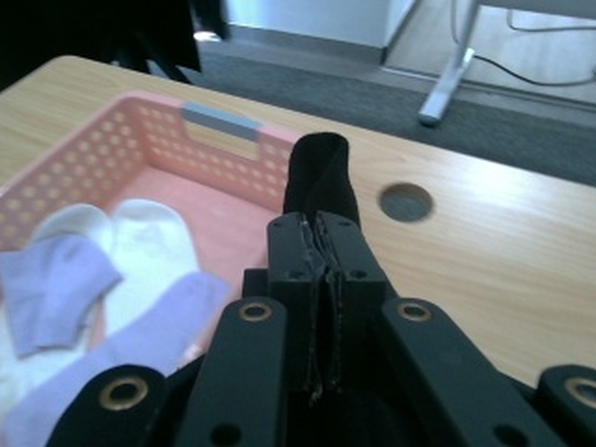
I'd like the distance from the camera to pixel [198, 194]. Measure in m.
roughly 0.389 m

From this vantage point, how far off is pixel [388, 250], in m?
roughly 0.343 m

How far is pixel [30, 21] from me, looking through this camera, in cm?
roughly 116.5 cm

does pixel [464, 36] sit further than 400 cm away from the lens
nope

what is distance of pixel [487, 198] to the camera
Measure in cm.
roughly 37.5 cm

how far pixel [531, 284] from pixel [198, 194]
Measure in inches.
roughly 11.6 in

